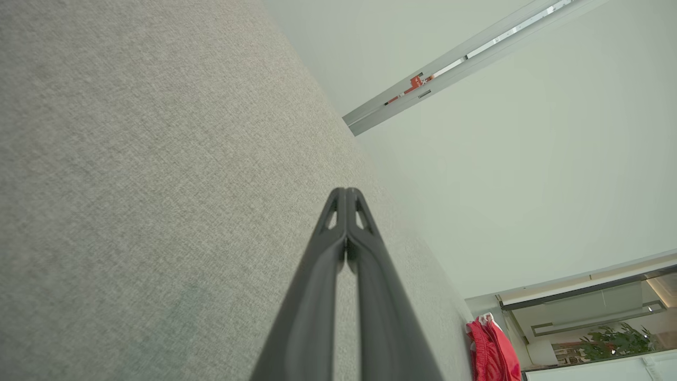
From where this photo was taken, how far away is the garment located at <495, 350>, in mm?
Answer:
449 mm
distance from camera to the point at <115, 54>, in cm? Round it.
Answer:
15 cm
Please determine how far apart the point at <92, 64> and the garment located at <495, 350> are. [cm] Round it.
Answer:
65 cm
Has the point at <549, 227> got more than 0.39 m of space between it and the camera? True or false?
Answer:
True
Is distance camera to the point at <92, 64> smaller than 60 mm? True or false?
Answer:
False
